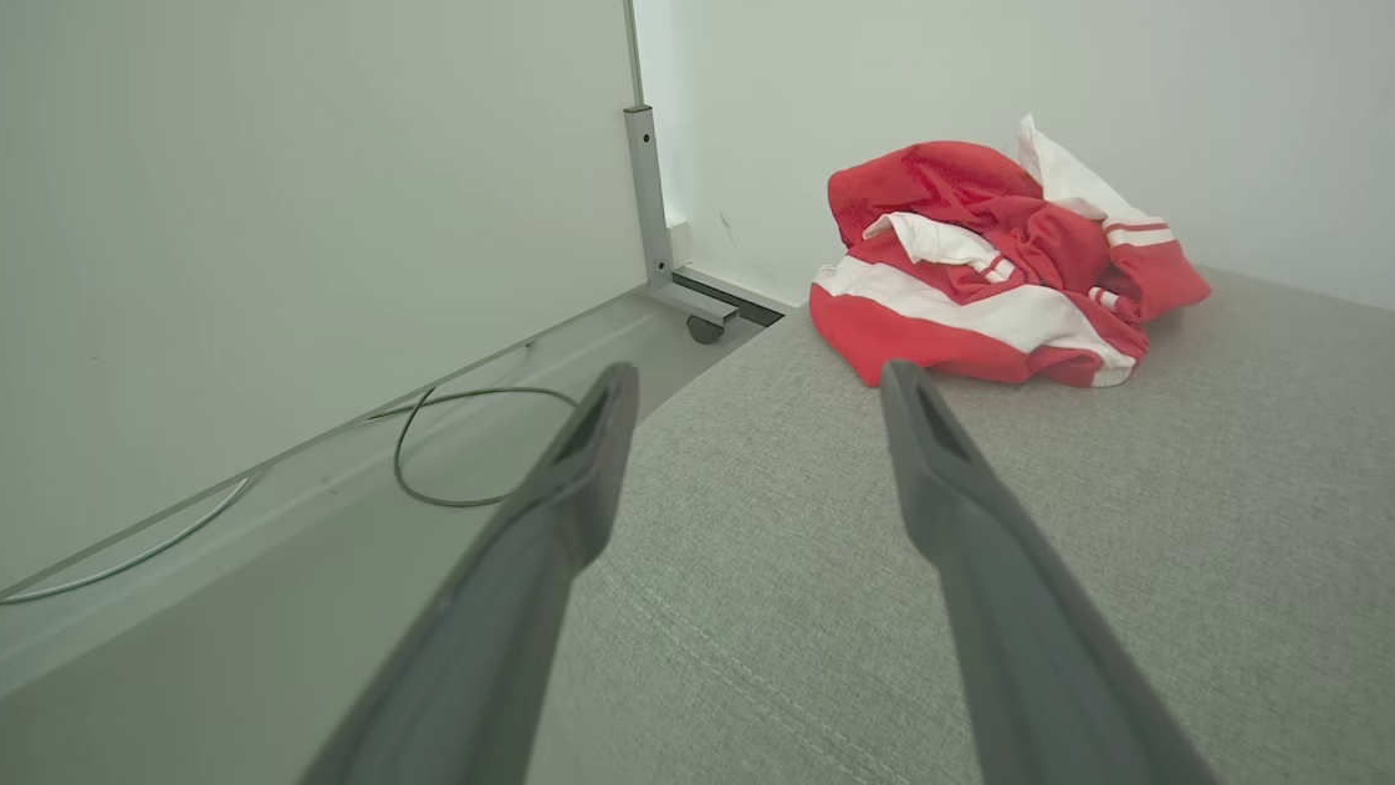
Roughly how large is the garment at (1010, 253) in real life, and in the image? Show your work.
Actual size ≈ 21.5 cm
Opposite edges: (845, 253), (1184, 255)
Apparent size = √((1184 - 845)² + (255 - 253)²) = 339 px
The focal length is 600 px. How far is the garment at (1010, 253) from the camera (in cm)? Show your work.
Depth = focal length · actual size / apparent size = 600 · 21.5 / 339 = 38.1 cm
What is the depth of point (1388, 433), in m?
0.288
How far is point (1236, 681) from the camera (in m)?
0.213
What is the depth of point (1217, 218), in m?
0.597
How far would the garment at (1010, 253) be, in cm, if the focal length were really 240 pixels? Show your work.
Depth = focal length · actual size / apparent size = 240 · 21.5 / 339 = 15.2 cm
